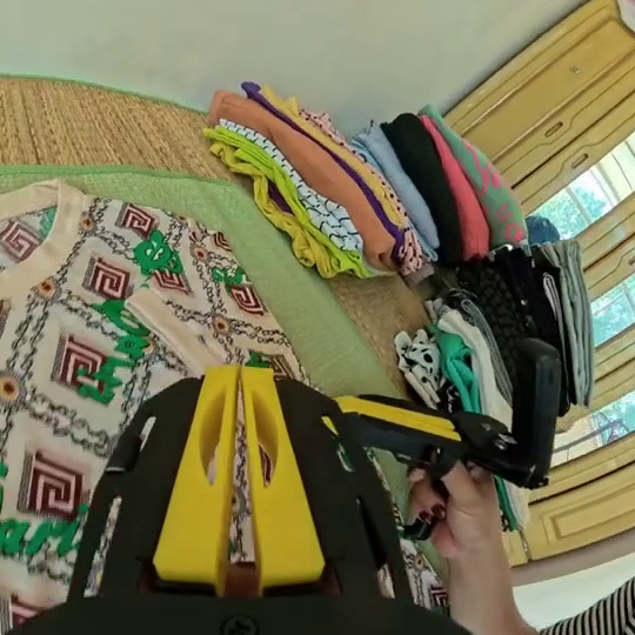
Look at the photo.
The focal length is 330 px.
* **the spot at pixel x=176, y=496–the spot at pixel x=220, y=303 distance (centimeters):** 28
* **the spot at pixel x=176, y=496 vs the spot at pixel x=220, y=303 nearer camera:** spot at pixel x=176, y=496
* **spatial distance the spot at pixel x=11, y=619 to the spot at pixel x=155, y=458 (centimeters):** 15
